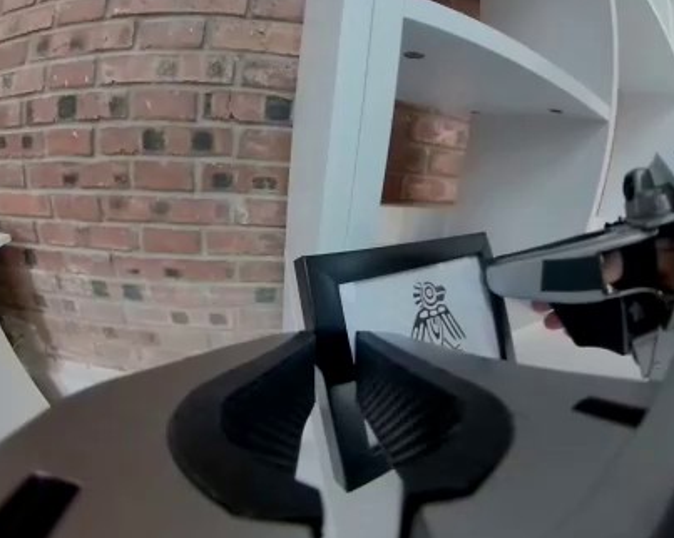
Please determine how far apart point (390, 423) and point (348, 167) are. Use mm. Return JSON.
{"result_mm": 114}

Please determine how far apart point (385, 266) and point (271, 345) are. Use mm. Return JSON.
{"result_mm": 65}

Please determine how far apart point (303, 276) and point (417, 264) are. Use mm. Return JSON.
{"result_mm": 61}

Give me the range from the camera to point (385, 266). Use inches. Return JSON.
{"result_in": 5.0}

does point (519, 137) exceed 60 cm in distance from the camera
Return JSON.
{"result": false}

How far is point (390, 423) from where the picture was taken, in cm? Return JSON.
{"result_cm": 9.6}

